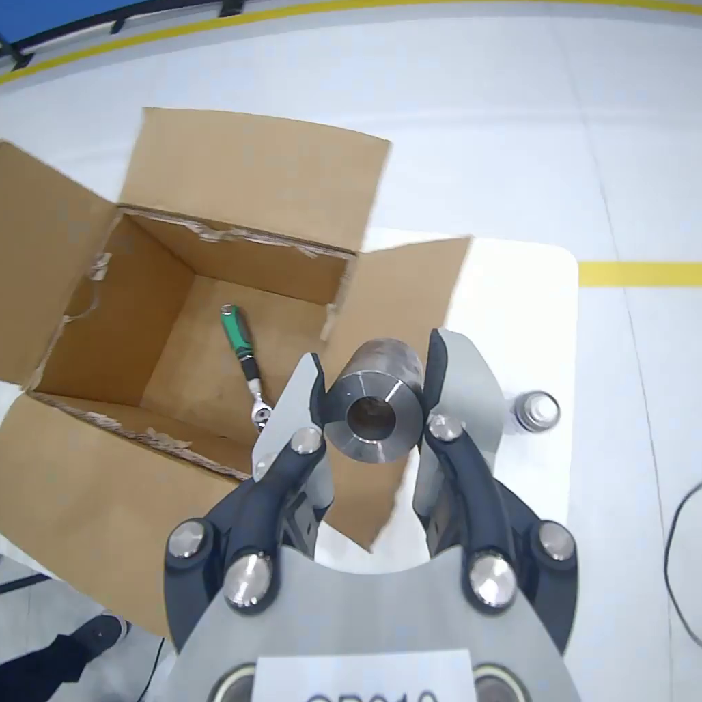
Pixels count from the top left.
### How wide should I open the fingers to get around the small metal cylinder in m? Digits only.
0.045

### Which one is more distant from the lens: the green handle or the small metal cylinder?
green handle

